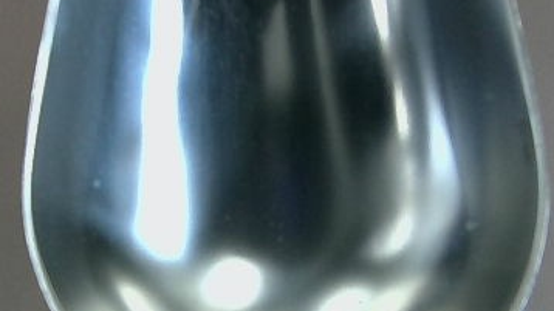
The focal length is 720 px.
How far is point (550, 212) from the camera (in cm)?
34.6
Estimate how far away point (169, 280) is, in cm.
14.6
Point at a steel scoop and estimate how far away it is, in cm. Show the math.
Pixel: (287, 183)
Endpoints: (25, 222), (543, 222)
Size in the image = 543 − 25 = 518 px
True size ≈ 10.7 cm
Depth = focal length × true size ÷ size in the image = 720 × 10.7 ÷ 518 = 14.9 cm
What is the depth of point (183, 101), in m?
0.151
